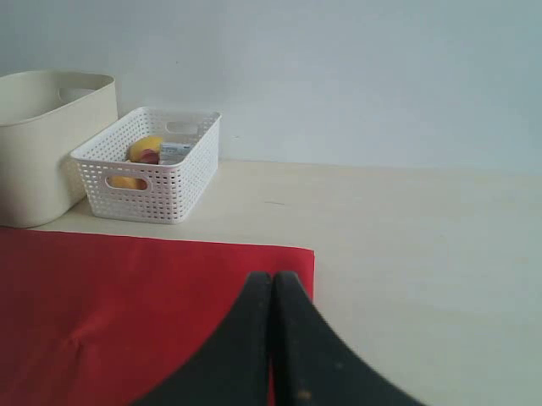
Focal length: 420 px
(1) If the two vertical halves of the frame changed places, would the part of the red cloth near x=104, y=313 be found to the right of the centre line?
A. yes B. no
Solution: A.
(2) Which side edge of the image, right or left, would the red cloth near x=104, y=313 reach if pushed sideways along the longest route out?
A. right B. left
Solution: A.
